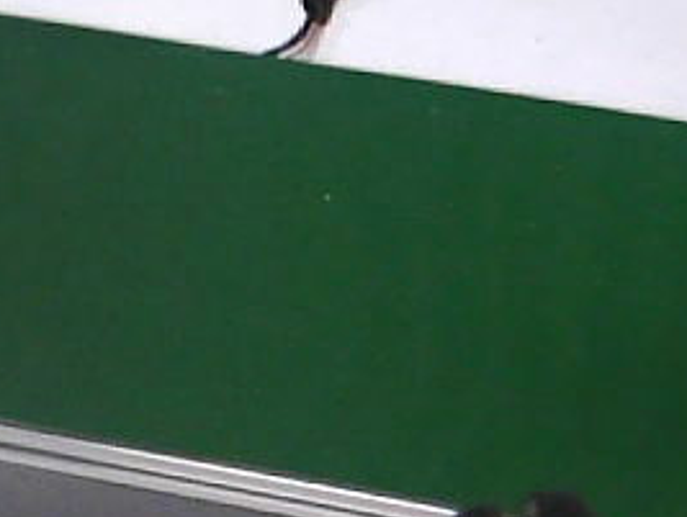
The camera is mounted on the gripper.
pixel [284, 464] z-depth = 33.4cm.
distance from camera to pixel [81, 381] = 35.6cm.
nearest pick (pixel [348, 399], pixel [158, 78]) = Pixel [348, 399].
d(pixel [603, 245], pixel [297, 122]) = 10.7cm.
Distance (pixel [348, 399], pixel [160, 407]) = 5.0cm.
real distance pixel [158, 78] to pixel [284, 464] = 15.0cm.
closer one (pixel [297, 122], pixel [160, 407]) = Pixel [160, 407].
